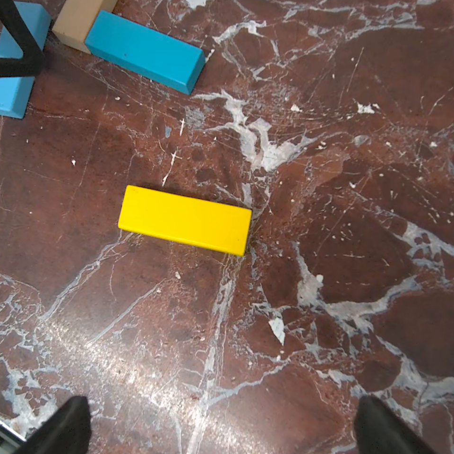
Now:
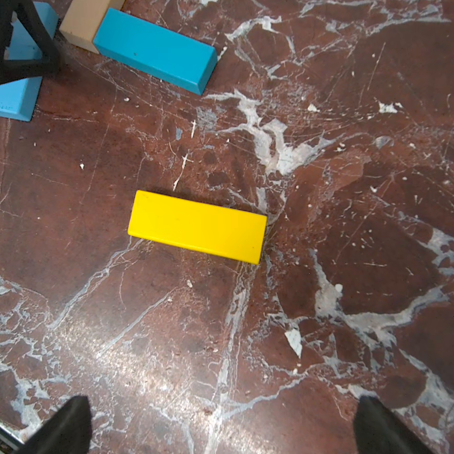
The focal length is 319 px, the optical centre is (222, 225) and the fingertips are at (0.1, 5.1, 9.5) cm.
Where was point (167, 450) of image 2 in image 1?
[155, 436]
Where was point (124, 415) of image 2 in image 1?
[114, 402]
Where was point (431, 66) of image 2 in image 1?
[405, 70]
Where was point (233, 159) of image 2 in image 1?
[220, 156]
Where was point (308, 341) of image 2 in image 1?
[291, 329]
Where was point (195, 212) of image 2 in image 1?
[184, 206]
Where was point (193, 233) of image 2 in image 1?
[181, 227]
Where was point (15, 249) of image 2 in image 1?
[8, 242]
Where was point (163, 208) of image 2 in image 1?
[153, 202]
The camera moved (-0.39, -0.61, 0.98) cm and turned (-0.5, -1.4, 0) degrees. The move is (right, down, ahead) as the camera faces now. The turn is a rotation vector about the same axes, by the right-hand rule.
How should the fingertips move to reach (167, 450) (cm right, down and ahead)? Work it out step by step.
Same point in image 1: (155, 436)
Lens distortion: small
With the camera's turn undone = (155, 436) rotated by (0.5, 1.4, 0) degrees = (163, 431)
Shift in y = 431 - 450 = -19 px
Pixels from centre = 431 - 225 = 206 px
Depth = (focal length × move down - pixels from centre × move ahead) / shift = (319 × (-0.61) - 206 × 0.98) / (-19) = (-194.59 - 201.88) / (-19) = -396.47 / (-19) = 20.9 cm
Right of the camera ≈ -3.6 cm
Down from the camera ≈ 13.8 cm
From the fingertips = (right, down, depth) - fingertips = (-3.6, 13.8, 20.9) - (0.1, 5.1, 9.5) = (-3.7, 8.7, 11.4) cm
Between the fingers? no
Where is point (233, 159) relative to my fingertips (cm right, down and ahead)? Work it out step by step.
Same point in image 1: (220, 156)
Lens distortion: small
With the camera's turn undone = (220, 156) rotated by (0.5, 1.4, 0) degrees = (228, 153)
Shift in y = 153 - 159 = -6 px, too small to triangulate
Estimated depth ≈ 23.0 cm
Right of the camera ≈ 0.8 cm
Down from the camera ≈ -4.4 cm
From the fingertips = (right, down, depth) - fingertips = (0.8, -4.4, 23.0) - (0.1, 5.1, 9.5) = (0.7, -9.5, 13.5) cm
Between the fingers? no
